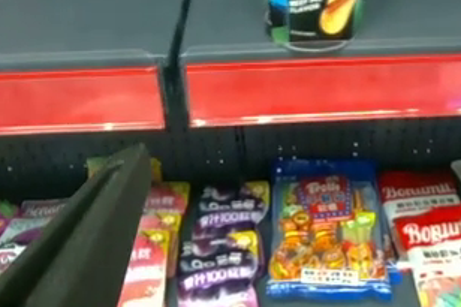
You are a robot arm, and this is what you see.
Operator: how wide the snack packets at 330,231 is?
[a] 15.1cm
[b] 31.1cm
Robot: a
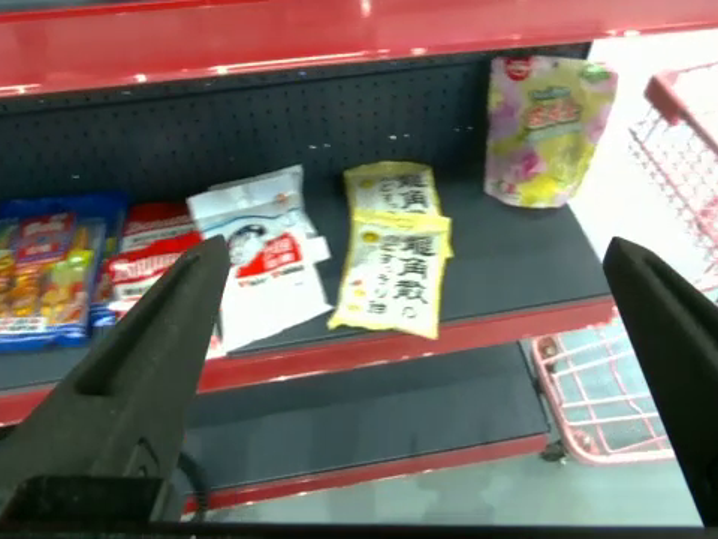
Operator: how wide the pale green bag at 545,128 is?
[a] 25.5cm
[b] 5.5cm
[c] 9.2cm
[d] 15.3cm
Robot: d
